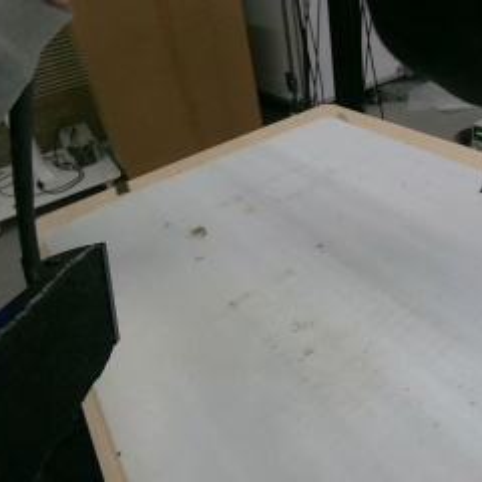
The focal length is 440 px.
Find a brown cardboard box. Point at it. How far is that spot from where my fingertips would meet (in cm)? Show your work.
Where the fingertips would meet: pixel (307, 266), depth ≈ 11.2 cm
Brown cardboard box: pixel (161, 47), depth ≈ 200.9 cm
Forward = object depth - fingertip depth = 200.9 - 11.2 = 189.7 cm
Right of the fingertips ≈ -52.1 cm
Down from the fingertips ≈ -89.9 cm
Distance = √(forward² + right² + down²) = √(189.7² + (-52.1)² + (-89.9)²) = 216.3 cm
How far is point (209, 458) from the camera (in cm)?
30.4
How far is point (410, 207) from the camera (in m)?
0.512
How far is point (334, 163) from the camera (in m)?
0.633
